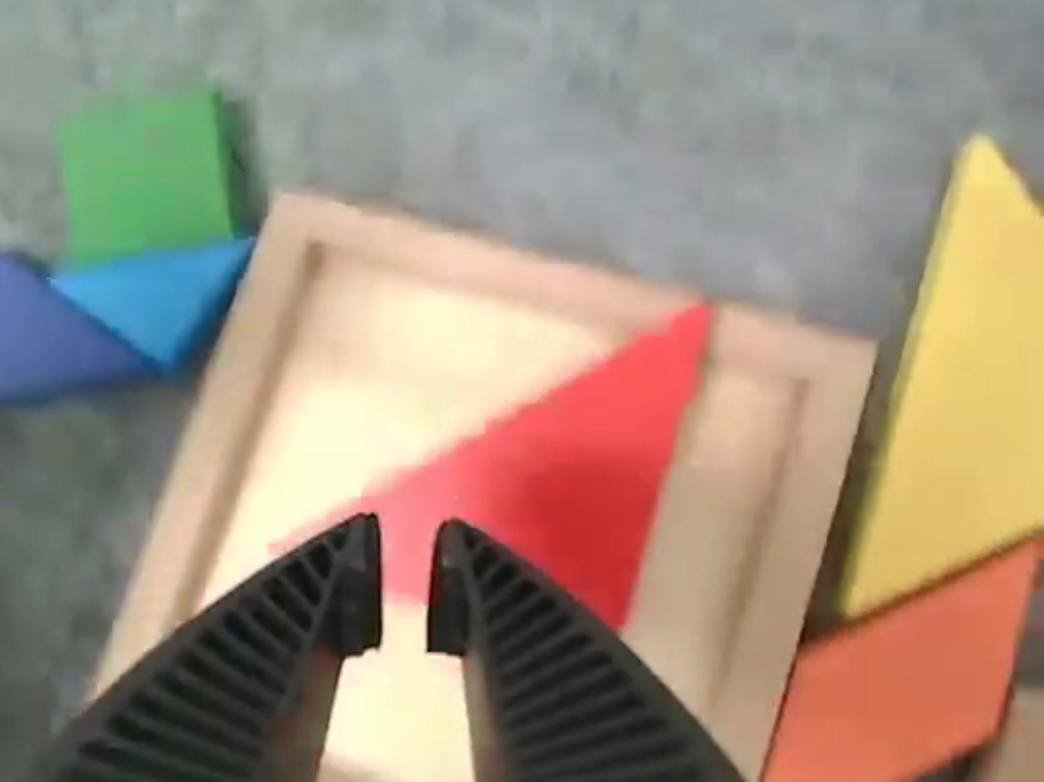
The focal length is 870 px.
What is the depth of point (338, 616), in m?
0.110
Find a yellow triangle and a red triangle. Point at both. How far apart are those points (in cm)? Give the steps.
Yellow triangle: at (949, 423), depth ≈ 15.6 cm
Red triangle: at (550, 472), depth ≈ 16.5 cm
Offset in the image plane ≈ 7.0 cm
Depth offset = 16.5 - 15.6 = 0.9 cm
Distance = √(offset in the image plane² + depth offset²) = √(7.0² + 0.9²) = 7.1 cm
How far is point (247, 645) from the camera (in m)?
0.098
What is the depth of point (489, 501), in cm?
16.6
